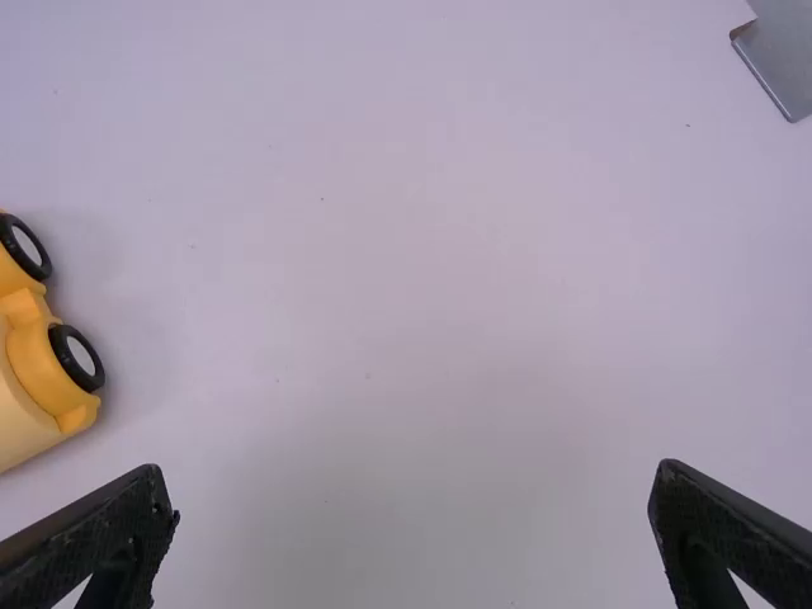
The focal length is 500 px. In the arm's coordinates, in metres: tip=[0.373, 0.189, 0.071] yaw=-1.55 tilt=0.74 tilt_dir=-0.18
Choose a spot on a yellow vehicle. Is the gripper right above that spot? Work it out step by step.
Yellow vehicle: at (52, 371)
Where the gripper would land: (366, 469)
Offset right in the image ≈ -0.104 m
Offset up in the image ≈ 0.032 m
Image right, in the arm's axes = (cos(yaw), sin(yaw)) = (cos(-1.55), sin(-1.55)) = (0.021, -1.000)
Image up, in the arm's axes = (-sin(yaw), cos(yaw)) = (1.000, 0.021)
Move = offset right * image right + offset up * image up = -0.104 * (0.021, -1.000) + 0.032 * (1.000, 0.021) = (0.030, 0.105) m
Target = tip + move = (0.373, 0.189) + (0.030, 0.105) = (0.403, 0.294) m
Length of the move = sqrt(0.030^2 + 0.105^2) = 0.109 m
Lined up (within 0.02 m)? 0.109 >= 0.02, so no
